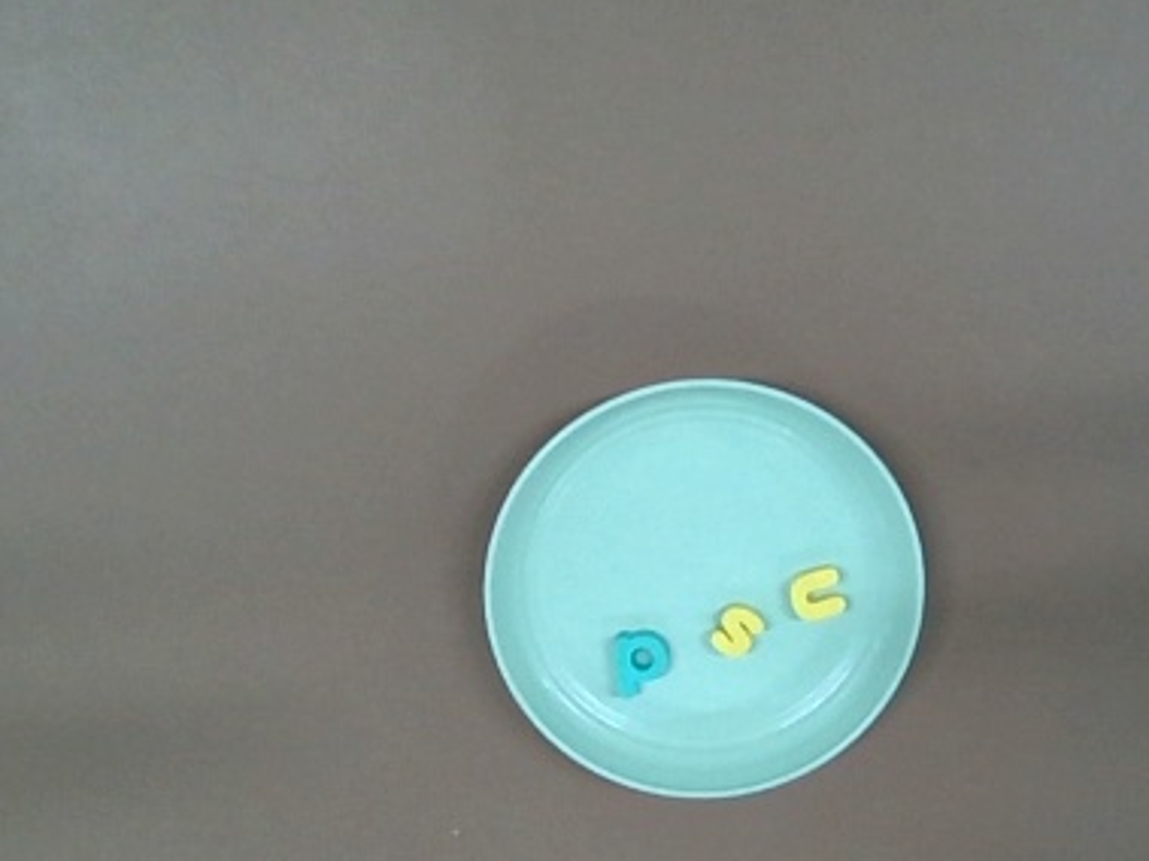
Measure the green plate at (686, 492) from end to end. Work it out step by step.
Real size ≈ 20.0 cm
Opposite edges: (483, 589), (926, 589)
Size in the image = 926 - 483 = 443 px
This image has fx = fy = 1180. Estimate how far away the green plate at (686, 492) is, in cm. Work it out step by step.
Depth = focal length · real size / size in the image = 1180 · 20.0 / 443 = 53.3 cm
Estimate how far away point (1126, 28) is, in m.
0.489
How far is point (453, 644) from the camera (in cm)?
56.3
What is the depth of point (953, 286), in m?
0.518
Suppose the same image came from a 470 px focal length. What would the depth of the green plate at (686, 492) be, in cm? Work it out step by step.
Depth = focal length · real size / size in the image = 470 · 20.0 / 443 = 21.2 cm
